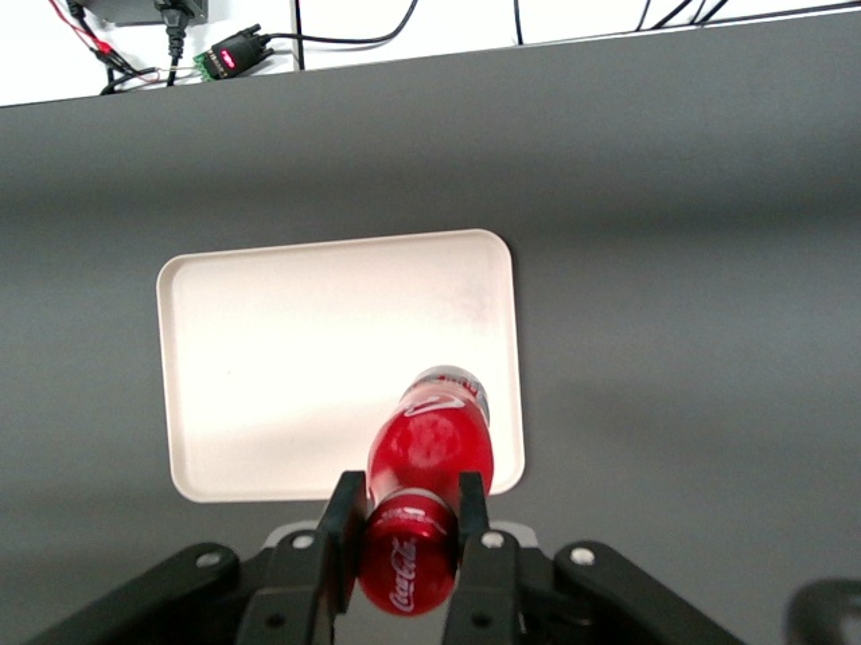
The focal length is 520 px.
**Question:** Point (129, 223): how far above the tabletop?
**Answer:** 0.0 centimetres

